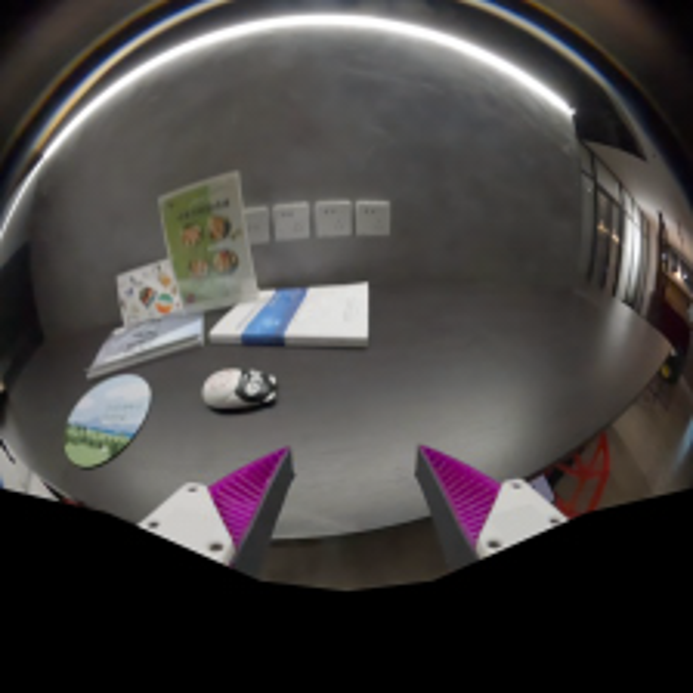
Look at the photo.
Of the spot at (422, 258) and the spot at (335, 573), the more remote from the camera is the spot at (335, 573).
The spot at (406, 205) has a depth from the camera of 51 cm.
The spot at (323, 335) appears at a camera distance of 39 cm.
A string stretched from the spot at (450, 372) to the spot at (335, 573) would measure 85 cm.
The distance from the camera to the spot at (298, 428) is 26 cm.
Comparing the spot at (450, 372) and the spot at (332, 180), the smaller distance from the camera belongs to the spot at (450, 372).
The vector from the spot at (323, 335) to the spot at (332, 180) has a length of 31 cm.
